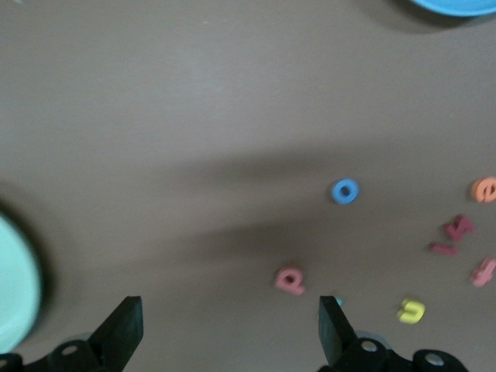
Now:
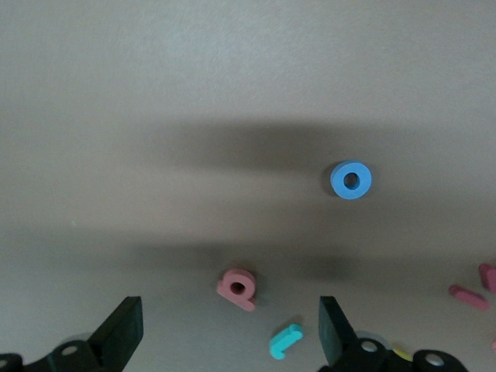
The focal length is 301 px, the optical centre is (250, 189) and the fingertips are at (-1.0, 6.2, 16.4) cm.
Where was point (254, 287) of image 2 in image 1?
[301, 276]
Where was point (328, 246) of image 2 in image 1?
[341, 238]
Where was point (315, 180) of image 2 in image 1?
[321, 195]
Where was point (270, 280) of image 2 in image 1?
[312, 269]
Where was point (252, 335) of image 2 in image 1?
[306, 313]
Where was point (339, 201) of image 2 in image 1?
[339, 206]
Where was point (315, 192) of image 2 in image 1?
[323, 203]
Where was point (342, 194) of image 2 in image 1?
[341, 201]
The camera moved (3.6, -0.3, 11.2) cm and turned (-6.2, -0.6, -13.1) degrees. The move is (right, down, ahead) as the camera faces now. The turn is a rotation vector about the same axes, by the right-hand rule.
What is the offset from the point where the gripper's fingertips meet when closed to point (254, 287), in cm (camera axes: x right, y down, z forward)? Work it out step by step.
In image 1: (301, 276)
Lens distortion: small
Without the rotation = (301, 276) rotated by (6.2, 0.6, 13.1) degrees = (286, 251)
Shift in y = 251 - 287 = -36 px
Pixels from centre = 251 - 189 = 62 px
Depth = (focal length * move down - pixels from centre * move ahead) / shift = (301 * (-0.3) - 62 * 11.2) / (-36) = (-90.3 - 694.4) / (-36) = -784.7 / (-36) = 21.8 cm
Right of the camera = (x - centre x) * depth / focal length = (254 - 250) * 21.8 / 301 = 0.3 cm
Down from the camera = (y - centre y) * depth / focal length = (287 - 189) * 21.8 / 301 = 7.1 cm
From the fingertips = (right, down, depth) - fingertips = (0.3, 7.1, 21.8) - (-1.0, 6.2, 16.4) = (1.3, 0.9, 5.4) cm
Between the fingers? no
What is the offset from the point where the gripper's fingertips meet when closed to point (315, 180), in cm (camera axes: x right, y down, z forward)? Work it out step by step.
In image 1: (321, 195)
Lens distortion: small, but the shift is too small to rely on once the turn is undone
Depth by eye ≈ 20.0 cm
Right of the camera = (x - centre x) * depth / focal length = (315 - 250) * 20.0 / 301 = 4.3 cm
Down from the camera = (y - centre y) * depth / focal length = (180 - 189) * 20.0 / 301 = -0.6 cm
From the fingertips = (right, down, depth) - fingertips = (4.3, -0.6, 20.0) - (-1.0, 6.2, 16.4) = (5.3, -6.8, 3.6) cm
Between the fingers? no
